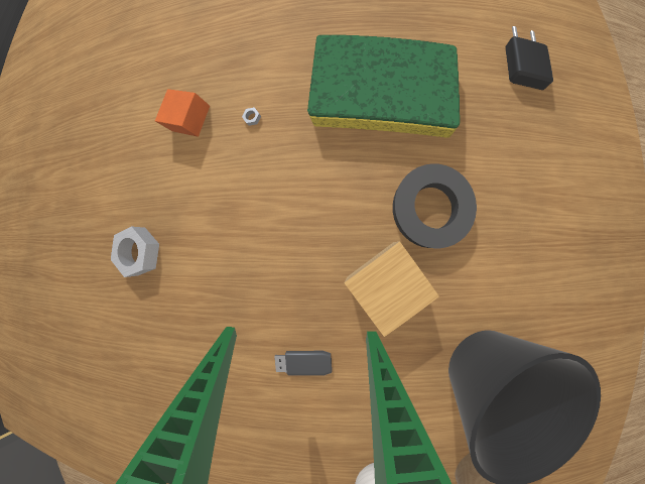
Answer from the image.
The range from the camera to the cup seen at column 524, row 408 is 189 millimetres.
For the sponge seen at column 385, row 85 versus the nut seen at column 249, row 113, closer to the camera is the sponge.
The distance between the camera and the plug seen at column 304, row 363 comes out to 245 millimetres.
In camera coordinates, the cube seen at column 391, row 287 has a depth of 202 millimetres.
Along the camera's viewing axis, the surface at column 409, row 7 is 244 millimetres out.
Between the surface at column 46, row 314 and the surface at column 373, row 318, the one lying at greater depth is the surface at column 46, row 314.
From the lens, the surface at column 474, row 242 is about 237 millimetres away.
